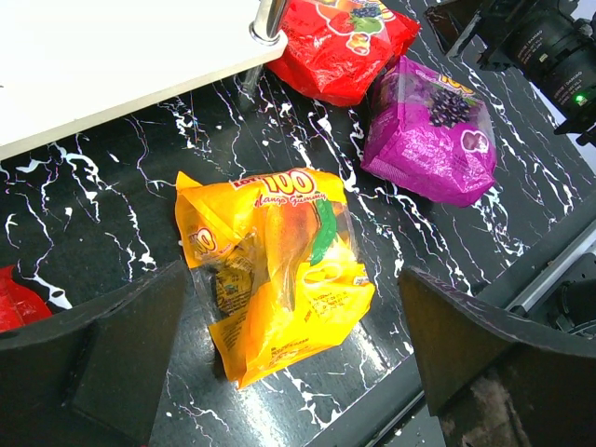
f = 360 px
- proximity winner the spot at pixel (545, 266) vs the spot at pixel (428, 253): the spot at pixel (428, 253)
- range the spot at pixel (355, 178) to the spot at pixel (337, 209): 12.4 centimetres
- the spot at pixel (14, 344) / the spot at pixel (34, 411) distance: 1.2 centimetres
- farther object (the spot at pixel (34, 411) | the spot at pixel (389, 320)): the spot at pixel (389, 320)
